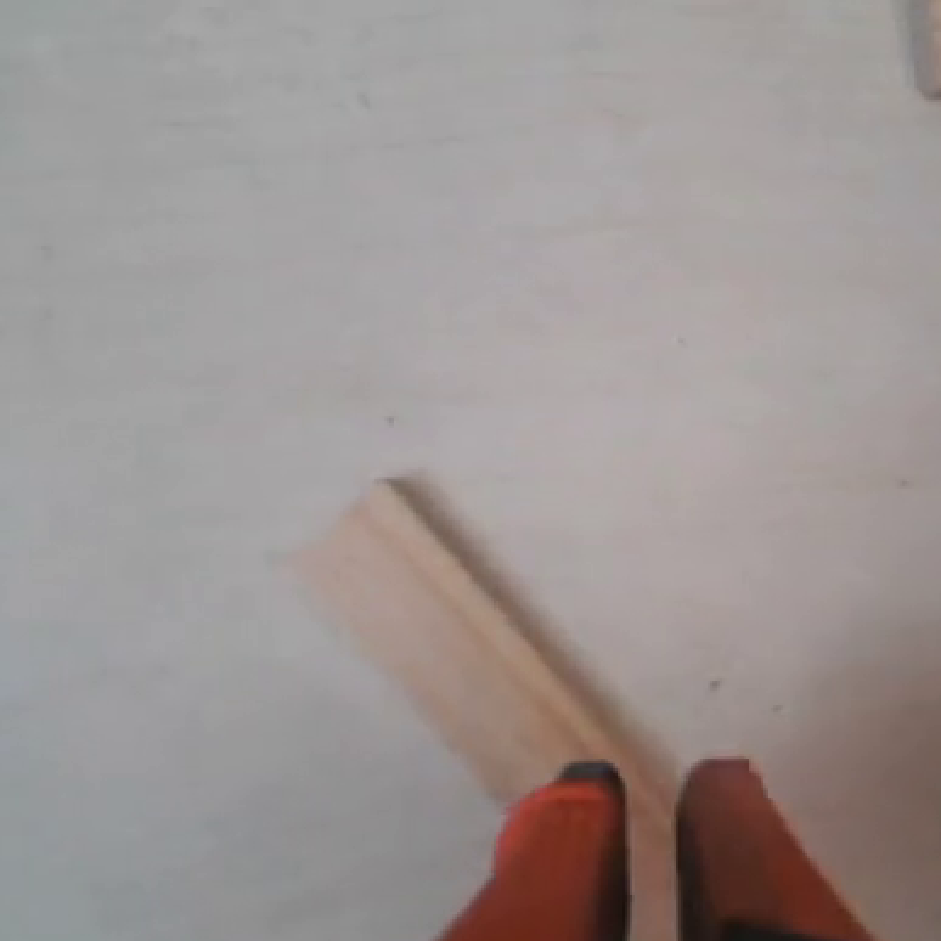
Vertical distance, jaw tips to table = 2.3 inches
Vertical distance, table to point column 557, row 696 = 0.0 inches
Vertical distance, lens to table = 6.8 inches
